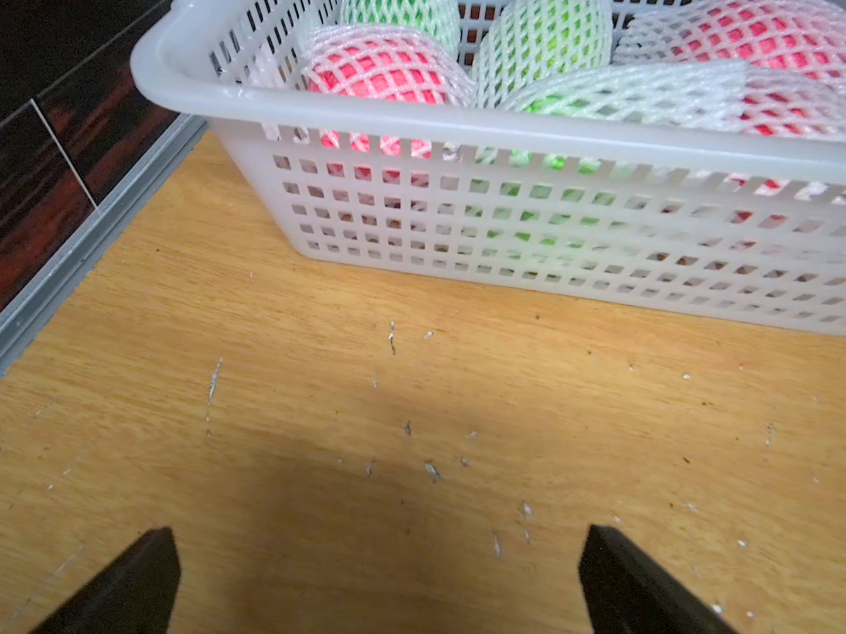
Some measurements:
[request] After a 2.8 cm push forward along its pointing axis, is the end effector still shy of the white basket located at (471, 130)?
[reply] yes
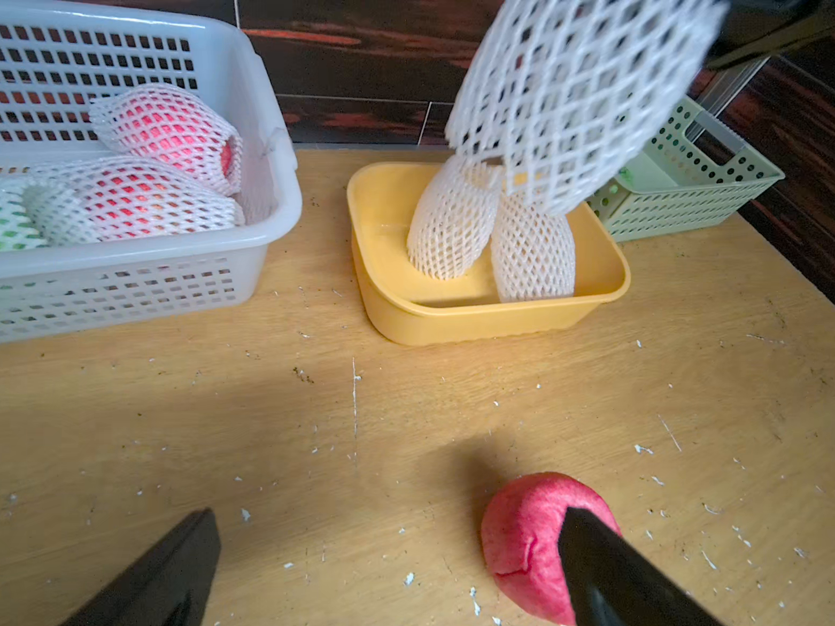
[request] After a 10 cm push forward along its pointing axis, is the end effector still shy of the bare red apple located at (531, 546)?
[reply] no
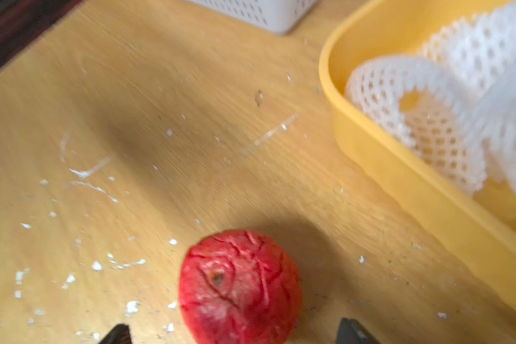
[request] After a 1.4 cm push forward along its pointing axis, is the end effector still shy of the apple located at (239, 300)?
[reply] yes
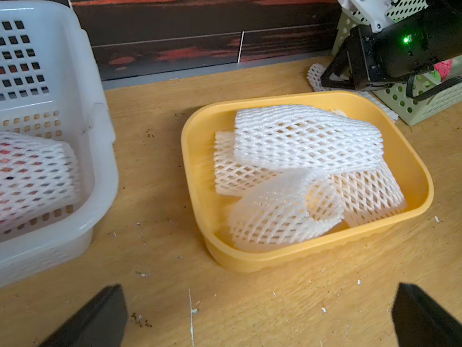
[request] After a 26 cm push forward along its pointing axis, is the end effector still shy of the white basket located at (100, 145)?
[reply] no
